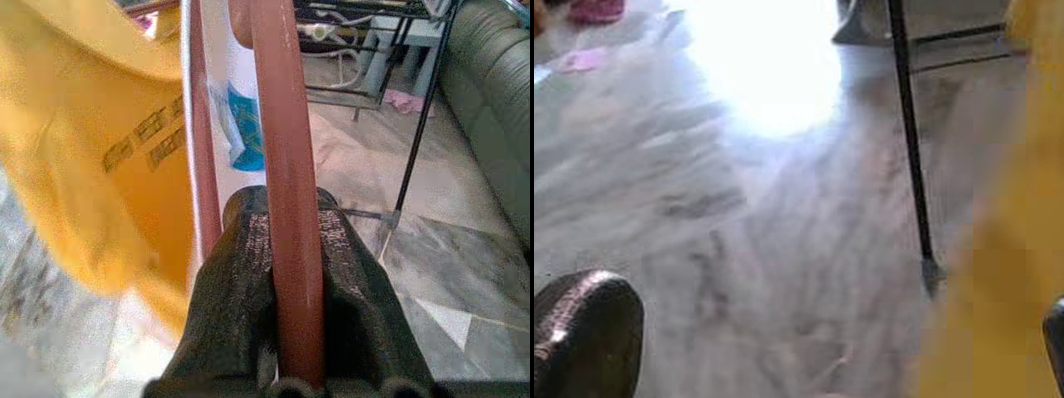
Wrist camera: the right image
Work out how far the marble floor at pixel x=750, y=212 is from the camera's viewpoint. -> 1.34 m
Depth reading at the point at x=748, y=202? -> 1.37 m
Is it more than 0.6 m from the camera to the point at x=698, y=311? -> yes
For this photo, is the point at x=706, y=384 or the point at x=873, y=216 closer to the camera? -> the point at x=706, y=384
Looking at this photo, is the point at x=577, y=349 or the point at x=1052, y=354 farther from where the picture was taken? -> the point at x=1052, y=354
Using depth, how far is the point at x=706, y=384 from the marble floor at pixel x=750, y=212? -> 0.40 m
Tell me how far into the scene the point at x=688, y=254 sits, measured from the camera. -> 1.29 m
